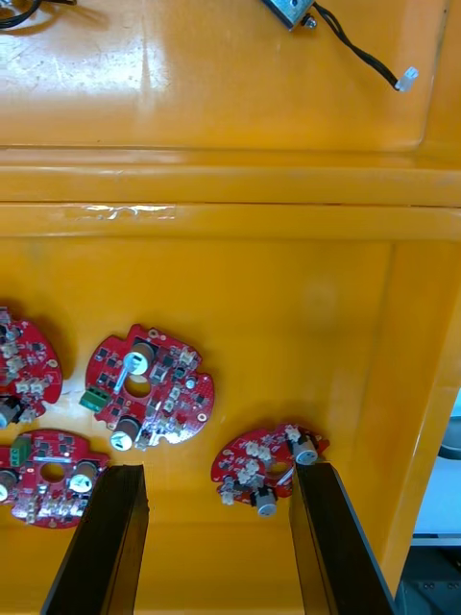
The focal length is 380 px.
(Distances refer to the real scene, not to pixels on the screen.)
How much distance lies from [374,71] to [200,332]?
0.595ft

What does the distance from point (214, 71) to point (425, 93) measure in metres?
0.115

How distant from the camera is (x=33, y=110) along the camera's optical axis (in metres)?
0.201

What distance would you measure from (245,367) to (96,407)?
10.6 cm

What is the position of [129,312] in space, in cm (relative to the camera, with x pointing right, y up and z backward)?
(-6.1, -0.9, -24.8)

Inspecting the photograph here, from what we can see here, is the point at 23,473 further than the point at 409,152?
Yes

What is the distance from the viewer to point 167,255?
0.234 metres

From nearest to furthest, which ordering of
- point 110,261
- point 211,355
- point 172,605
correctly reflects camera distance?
1. point 110,261
2. point 211,355
3. point 172,605

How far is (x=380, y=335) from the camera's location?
255mm

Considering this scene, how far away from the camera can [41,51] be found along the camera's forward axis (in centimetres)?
19.1

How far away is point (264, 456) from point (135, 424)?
9.6 centimetres

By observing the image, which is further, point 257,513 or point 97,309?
point 257,513

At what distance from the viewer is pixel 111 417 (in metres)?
0.274

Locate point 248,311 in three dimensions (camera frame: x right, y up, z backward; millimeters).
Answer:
(18, -9, -250)

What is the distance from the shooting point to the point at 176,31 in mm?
189

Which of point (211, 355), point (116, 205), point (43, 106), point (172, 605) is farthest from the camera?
point (172, 605)

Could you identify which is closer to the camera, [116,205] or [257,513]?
[116,205]

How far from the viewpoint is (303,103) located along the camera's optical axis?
203 millimetres

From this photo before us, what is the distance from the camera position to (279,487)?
12.07 inches

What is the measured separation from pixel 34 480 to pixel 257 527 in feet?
0.630

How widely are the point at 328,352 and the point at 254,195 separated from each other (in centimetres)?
14.6

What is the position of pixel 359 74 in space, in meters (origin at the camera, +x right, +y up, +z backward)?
(0.073, 0.119, -0.198)

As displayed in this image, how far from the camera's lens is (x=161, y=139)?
208mm
